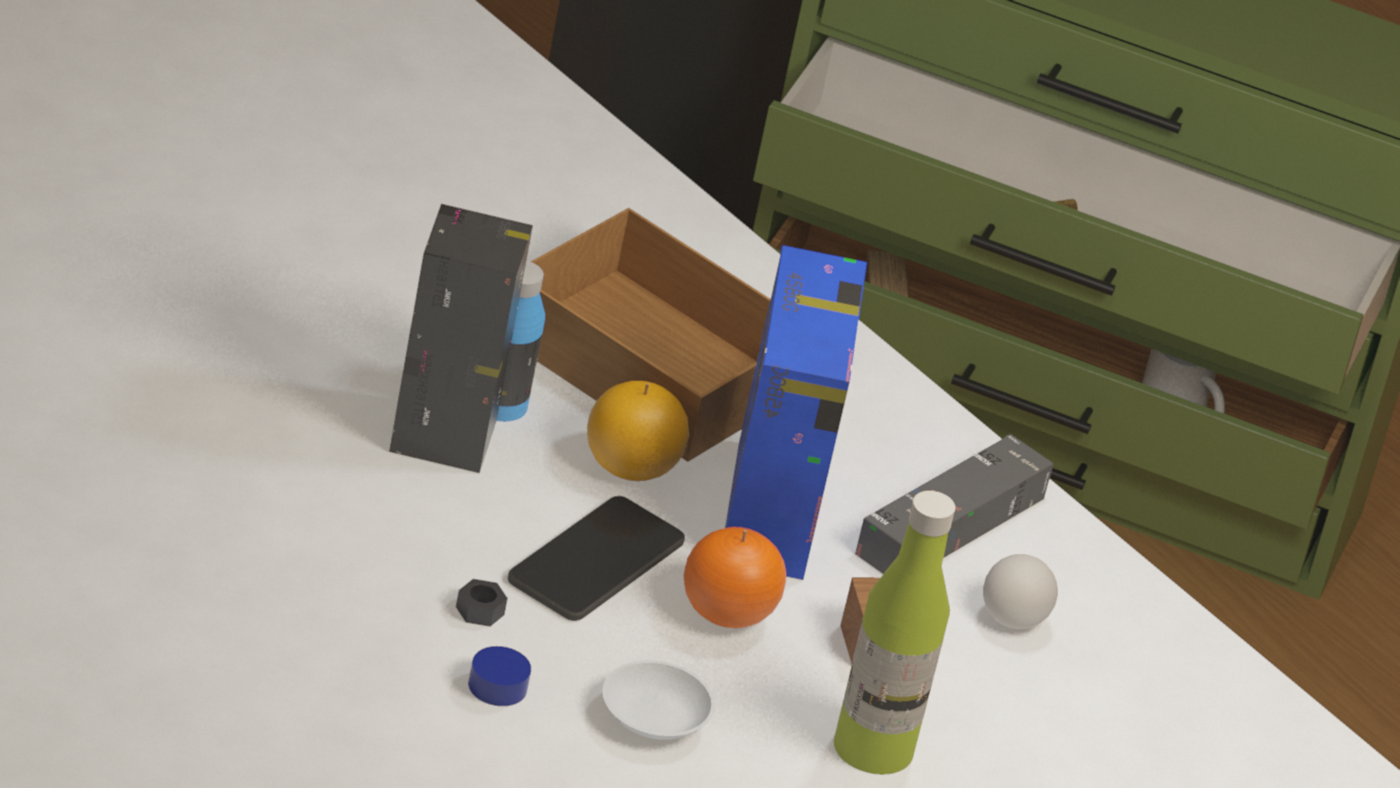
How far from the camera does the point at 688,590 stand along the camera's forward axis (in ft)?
13.804

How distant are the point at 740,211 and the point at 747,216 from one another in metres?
0.017

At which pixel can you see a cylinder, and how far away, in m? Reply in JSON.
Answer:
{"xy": [499, 676], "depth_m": 4.109}

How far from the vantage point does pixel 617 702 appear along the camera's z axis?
13.547ft

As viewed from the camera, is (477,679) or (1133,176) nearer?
(477,679)

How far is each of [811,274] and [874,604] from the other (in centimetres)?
32.7

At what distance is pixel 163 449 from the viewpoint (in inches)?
168.65

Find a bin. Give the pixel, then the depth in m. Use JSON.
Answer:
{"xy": [652, 322], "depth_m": 4.510}

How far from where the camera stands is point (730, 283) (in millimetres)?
4478

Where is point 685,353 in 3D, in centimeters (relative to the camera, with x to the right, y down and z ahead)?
(-1.1, -3.2, 448.5)

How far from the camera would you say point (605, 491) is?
4334 millimetres

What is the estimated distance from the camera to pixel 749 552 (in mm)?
4193

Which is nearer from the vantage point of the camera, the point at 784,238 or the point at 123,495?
the point at 123,495

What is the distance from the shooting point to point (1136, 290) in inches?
214.85

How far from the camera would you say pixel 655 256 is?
4.522 m

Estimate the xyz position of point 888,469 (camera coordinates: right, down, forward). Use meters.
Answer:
(0.147, 0.059, 4.416)

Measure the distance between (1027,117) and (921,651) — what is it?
1.616 m

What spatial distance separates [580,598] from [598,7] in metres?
1.583

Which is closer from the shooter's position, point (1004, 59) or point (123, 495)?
point (123, 495)
